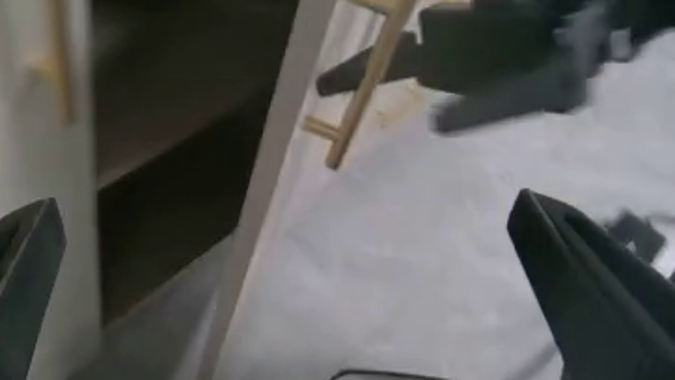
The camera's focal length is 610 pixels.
Estimate the distance that separates pixel (x=377, y=241) and pixel (x=284, y=263). (Unit: centimeters)
Answer: 18.3 cm
what is distance between pixel (x=43, y=53) and pixel (x=493, y=276)
(Unit: centimeters)
Answer: 90.2 cm
Depth to pixel (x=493, y=276), please. (Unit: centimeters)
Answer: 113.0 cm
I want to know how far pixel (x=435, y=233) is from the camera. (Unit: centimeters)
Answer: 115.2 cm
Work out how much farther pixel (x=612, y=194) lies from the camera than pixel (x=377, y=241) does. (Unit: centimeters)
Answer: 28.7 cm
From this vantage point, how far off is pixel (x=284, y=263), in centimeters?
Answer: 101.7 cm
